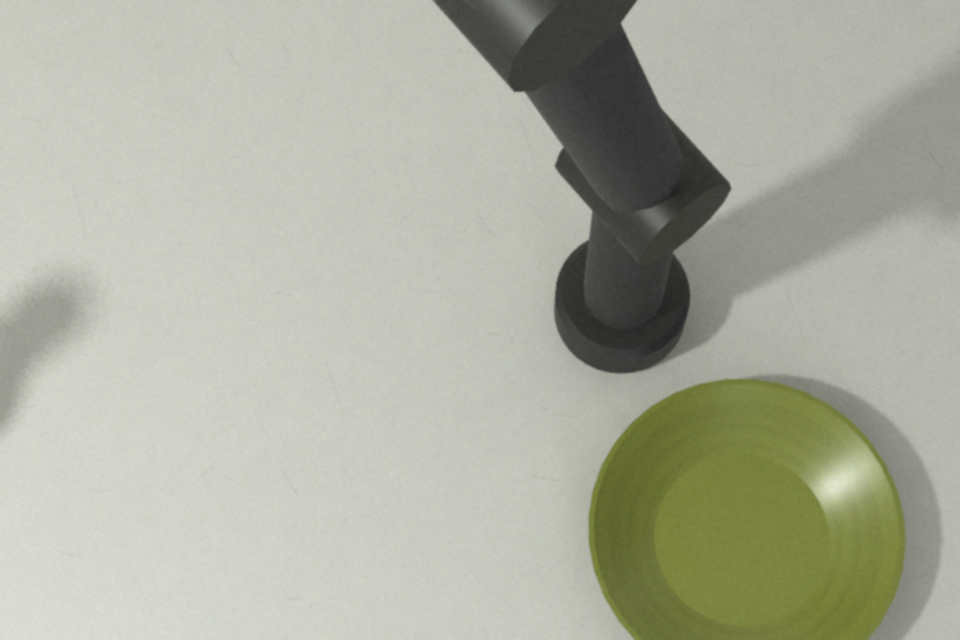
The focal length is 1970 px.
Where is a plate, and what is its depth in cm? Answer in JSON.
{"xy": [746, 519], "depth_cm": 105.3}
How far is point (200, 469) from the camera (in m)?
1.069
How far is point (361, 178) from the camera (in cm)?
112.2
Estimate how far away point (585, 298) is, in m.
1.054
